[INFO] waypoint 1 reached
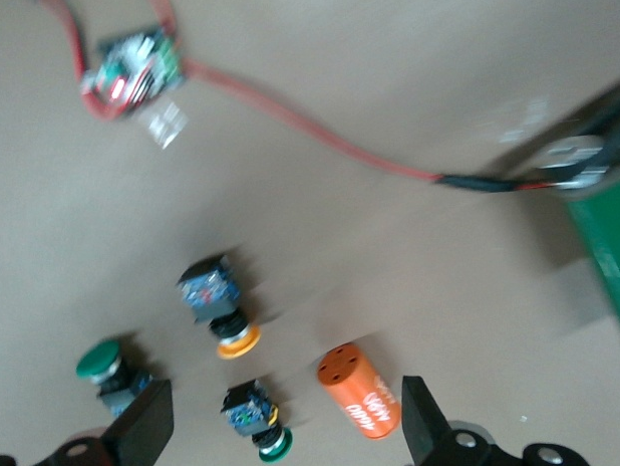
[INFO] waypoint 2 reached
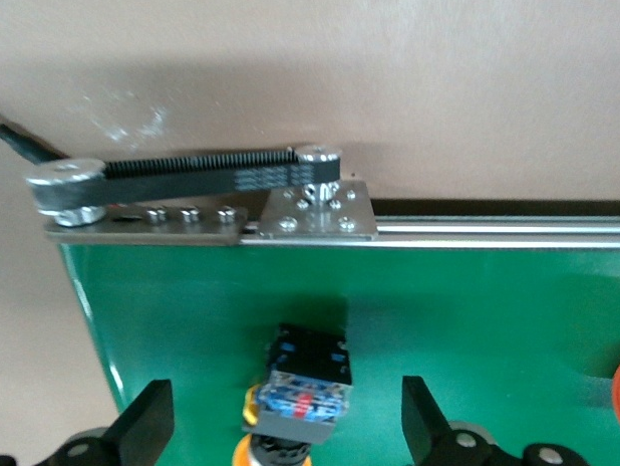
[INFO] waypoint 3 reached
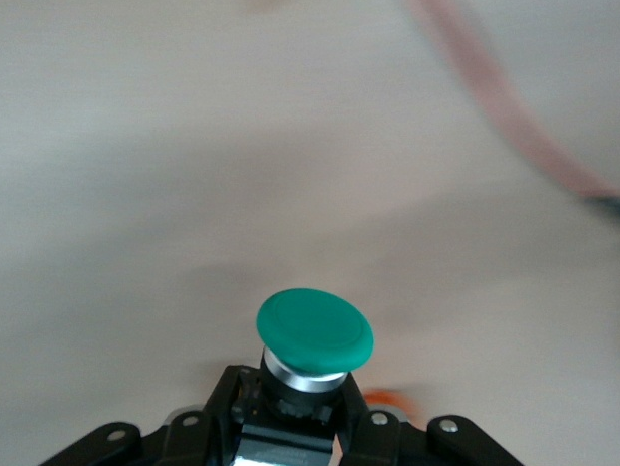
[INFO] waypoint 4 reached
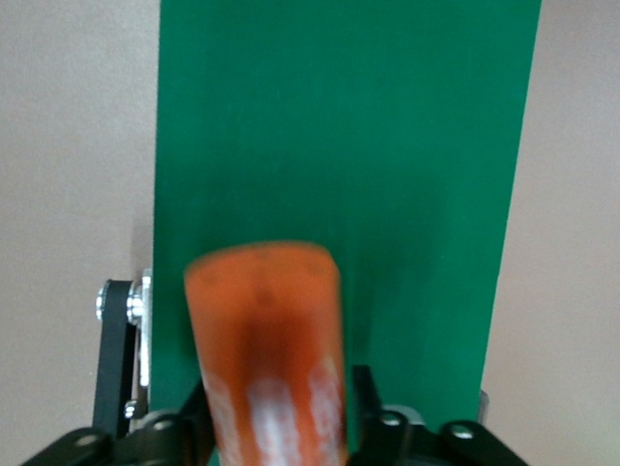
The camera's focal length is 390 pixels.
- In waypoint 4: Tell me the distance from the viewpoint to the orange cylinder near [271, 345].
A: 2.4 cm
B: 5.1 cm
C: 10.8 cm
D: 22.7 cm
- C
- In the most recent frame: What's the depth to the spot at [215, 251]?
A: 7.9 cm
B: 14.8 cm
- B
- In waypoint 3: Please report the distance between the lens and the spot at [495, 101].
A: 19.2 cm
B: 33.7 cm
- A
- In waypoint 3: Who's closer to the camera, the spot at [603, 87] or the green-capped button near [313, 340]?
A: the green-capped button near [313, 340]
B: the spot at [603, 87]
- A
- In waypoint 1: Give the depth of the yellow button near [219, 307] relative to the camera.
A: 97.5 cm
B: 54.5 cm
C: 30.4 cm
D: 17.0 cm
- C
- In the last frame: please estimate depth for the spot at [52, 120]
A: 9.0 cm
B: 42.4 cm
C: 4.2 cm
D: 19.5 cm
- D
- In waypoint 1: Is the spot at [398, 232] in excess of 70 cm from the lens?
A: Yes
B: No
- B
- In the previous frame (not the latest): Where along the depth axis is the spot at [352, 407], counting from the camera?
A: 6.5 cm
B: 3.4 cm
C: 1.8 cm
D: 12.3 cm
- D
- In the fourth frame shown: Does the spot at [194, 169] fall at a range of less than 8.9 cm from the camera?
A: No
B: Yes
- A
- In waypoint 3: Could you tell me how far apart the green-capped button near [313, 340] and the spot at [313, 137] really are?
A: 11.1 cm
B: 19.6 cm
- A
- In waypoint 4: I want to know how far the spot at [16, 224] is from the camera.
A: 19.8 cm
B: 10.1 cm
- A
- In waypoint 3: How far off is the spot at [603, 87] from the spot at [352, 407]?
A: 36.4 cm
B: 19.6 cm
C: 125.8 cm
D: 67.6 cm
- B
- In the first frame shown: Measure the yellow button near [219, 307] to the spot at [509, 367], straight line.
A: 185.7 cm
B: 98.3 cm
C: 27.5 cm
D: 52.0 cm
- C
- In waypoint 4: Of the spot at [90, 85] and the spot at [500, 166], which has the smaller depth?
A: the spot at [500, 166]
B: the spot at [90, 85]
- A
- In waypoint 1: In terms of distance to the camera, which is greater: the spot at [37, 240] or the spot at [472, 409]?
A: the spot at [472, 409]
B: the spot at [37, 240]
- A
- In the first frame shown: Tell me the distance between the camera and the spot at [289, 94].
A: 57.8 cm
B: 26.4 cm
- B
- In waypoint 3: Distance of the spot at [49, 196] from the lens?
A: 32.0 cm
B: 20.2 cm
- B
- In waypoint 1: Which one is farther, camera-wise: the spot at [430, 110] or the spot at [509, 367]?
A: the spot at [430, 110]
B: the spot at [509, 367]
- B
